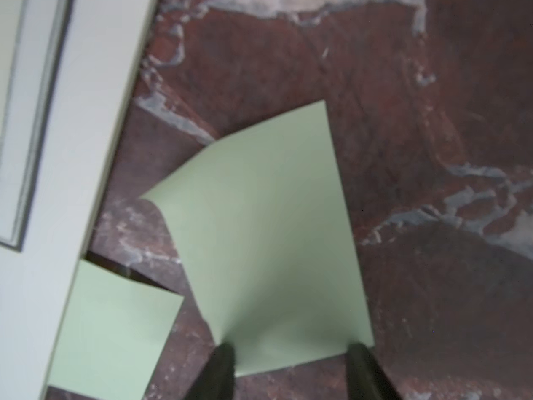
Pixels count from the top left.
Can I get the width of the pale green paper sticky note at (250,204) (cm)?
around 5.1 centimeters
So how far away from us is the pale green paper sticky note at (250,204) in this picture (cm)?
around 8.0 centimeters
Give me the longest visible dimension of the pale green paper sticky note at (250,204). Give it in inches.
around 2.9 inches
